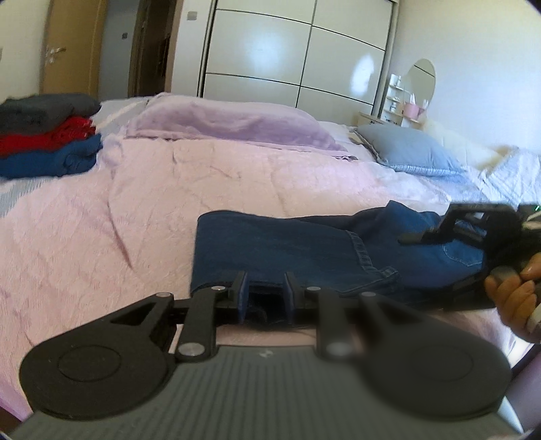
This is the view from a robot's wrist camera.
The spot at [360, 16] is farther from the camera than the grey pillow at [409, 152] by 92.7 cm.
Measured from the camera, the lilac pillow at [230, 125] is 73.9 cm away.
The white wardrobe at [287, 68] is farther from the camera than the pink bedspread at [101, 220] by 172.7 cm.
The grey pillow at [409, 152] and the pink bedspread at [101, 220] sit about 101.3 cm from each other.
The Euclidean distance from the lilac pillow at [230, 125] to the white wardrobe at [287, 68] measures 168.9 cm.
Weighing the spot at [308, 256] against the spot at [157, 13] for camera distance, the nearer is the spot at [308, 256].
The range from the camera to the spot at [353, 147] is 99.9 cm.
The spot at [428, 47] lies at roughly 152.8 cm from the camera.
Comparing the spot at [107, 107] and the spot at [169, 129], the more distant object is the spot at [107, 107].
